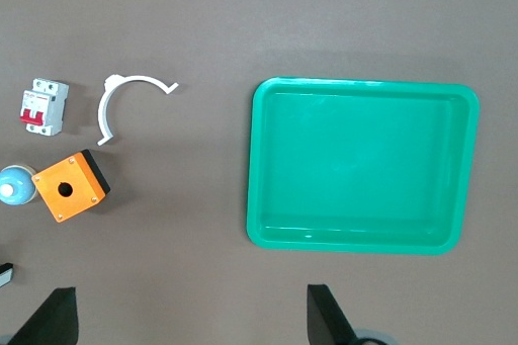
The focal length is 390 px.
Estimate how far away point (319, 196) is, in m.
0.620
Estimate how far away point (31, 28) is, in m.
0.584
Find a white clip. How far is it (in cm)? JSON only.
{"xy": [115, 80], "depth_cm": 58.1}
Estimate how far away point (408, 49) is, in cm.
57.8
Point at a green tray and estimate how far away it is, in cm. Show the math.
Pixel: (360, 164)
Endpoints: (250, 162), (469, 170)
Size in pixels = sqrt((469 - 250)^2 + (170 - 162)^2) = 219 px
Physical size ≈ 32.6 cm
Distance from the camera = focal length * physical size / size in pixels = 390 * 32.6 / 219 = 58.1 cm
